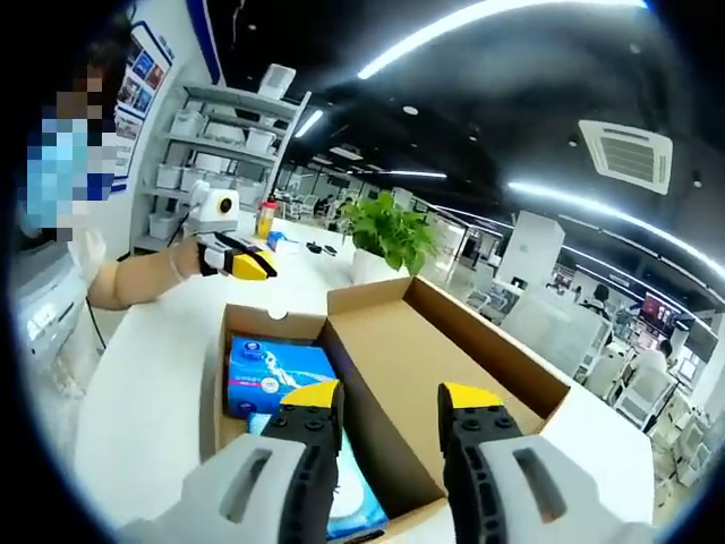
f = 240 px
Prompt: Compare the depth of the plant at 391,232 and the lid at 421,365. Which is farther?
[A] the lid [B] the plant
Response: B

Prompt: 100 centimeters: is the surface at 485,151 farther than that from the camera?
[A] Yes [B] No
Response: A

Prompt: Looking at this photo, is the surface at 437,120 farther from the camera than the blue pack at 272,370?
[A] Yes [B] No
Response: A

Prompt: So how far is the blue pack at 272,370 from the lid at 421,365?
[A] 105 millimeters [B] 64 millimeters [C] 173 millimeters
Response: C

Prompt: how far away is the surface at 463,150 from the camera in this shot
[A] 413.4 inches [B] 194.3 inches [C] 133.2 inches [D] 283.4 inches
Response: C

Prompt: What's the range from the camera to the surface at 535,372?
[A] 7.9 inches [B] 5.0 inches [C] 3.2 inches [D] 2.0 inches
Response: A

